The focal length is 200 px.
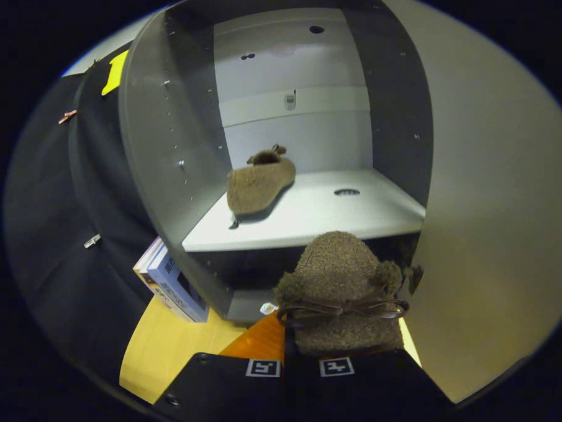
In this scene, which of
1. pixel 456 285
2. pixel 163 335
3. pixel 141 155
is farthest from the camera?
pixel 163 335

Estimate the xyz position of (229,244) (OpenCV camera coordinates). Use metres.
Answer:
(-0.066, 0.048, 0.251)

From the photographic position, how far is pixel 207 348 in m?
0.35

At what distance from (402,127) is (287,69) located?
288 millimetres

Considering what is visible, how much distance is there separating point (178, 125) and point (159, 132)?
0.05 metres

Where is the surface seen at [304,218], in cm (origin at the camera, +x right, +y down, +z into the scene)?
(3.2, 1.2, 27.5)

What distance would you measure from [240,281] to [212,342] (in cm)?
20.2

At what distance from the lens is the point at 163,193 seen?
233mm

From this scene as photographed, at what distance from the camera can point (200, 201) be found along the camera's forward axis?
31.9 centimetres

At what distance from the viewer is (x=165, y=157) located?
9.40 inches

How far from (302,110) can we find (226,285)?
44.0 cm

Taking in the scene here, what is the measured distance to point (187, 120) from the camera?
0.944ft

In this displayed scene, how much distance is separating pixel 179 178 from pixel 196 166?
5.7cm

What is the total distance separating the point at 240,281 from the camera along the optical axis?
40.9 centimetres

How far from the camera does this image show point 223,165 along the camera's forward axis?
415 millimetres

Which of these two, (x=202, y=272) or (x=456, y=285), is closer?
(x=456, y=285)

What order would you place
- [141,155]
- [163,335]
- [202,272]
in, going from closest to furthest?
[141,155], [202,272], [163,335]

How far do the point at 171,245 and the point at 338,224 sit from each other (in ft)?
0.72

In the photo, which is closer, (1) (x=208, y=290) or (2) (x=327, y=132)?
(1) (x=208, y=290)

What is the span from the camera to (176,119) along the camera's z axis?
25.8cm

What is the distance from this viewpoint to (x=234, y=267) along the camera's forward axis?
41.3 cm

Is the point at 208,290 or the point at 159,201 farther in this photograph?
the point at 208,290

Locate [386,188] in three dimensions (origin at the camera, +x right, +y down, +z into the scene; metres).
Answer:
(0.184, -0.049, 0.322)
